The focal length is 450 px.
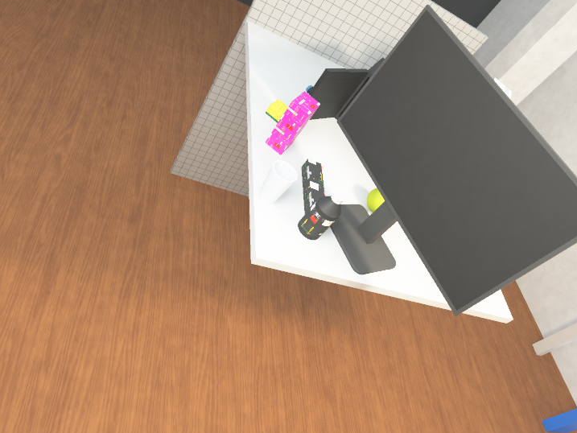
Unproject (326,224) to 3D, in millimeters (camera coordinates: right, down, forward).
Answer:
(93, 19, 1109)

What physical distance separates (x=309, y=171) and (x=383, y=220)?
245 mm

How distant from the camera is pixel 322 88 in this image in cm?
137.4

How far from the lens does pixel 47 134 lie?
2060 millimetres

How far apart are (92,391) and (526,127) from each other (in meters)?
1.50

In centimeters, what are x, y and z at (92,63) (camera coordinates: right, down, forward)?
(-106.6, -83.6, 248.9)

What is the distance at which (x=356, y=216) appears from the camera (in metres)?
1.29

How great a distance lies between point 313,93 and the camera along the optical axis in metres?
1.37

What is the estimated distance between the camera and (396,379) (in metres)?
2.22

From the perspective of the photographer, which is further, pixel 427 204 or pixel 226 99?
pixel 226 99

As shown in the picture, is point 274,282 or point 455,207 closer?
point 455,207

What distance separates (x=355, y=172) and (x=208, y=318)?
2.994 ft

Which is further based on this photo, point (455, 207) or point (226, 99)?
point (226, 99)

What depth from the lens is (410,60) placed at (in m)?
1.09

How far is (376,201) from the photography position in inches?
51.78

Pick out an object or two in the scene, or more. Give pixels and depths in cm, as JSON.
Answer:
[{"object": "bottle", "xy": [321, 216], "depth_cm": 109.4}, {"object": "box", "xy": [311, 183], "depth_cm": 123.3}, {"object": "monitor", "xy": [456, 172], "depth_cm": 101.0}]

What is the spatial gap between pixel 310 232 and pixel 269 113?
0.45 meters

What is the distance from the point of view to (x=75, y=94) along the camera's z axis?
228.7cm
